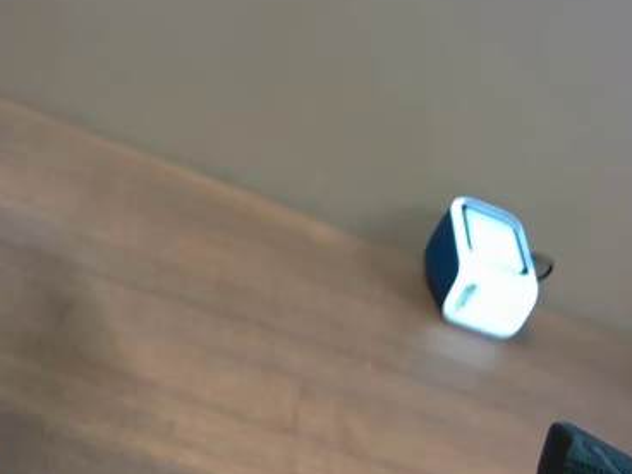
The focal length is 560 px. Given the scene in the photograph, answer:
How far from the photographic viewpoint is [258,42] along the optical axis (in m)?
0.567

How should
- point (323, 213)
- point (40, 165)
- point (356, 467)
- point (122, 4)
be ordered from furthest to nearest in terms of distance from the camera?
point (323, 213) → point (122, 4) → point (40, 165) → point (356, 467)

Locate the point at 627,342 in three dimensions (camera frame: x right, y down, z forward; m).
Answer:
(0.384, 0.132, 0.721)

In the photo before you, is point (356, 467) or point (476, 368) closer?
point (356, 467)

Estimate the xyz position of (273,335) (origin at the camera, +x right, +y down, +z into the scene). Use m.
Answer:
(-0.033, 0.075, 0.421)

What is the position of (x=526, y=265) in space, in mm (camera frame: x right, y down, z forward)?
(210, 29, 581)

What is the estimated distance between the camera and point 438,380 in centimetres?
46.4

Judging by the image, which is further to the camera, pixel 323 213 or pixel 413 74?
pixel 323 213

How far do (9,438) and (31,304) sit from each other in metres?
0.104

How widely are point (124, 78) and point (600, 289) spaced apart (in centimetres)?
60.6

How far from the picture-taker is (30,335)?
1.037 feet

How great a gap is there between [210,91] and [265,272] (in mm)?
216

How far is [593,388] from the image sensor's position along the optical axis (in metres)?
0.569

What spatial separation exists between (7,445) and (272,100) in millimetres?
433

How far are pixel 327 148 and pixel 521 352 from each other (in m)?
0.290

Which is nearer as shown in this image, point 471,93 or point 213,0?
point 213,0

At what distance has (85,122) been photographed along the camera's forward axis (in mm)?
594

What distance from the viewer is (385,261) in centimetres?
62.1

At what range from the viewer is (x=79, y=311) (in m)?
0.351

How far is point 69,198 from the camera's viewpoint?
46.1 centimetres

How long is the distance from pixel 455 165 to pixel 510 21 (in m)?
0.151

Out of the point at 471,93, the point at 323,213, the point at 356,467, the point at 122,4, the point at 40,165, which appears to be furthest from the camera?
the point at 323,213

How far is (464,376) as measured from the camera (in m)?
0.487
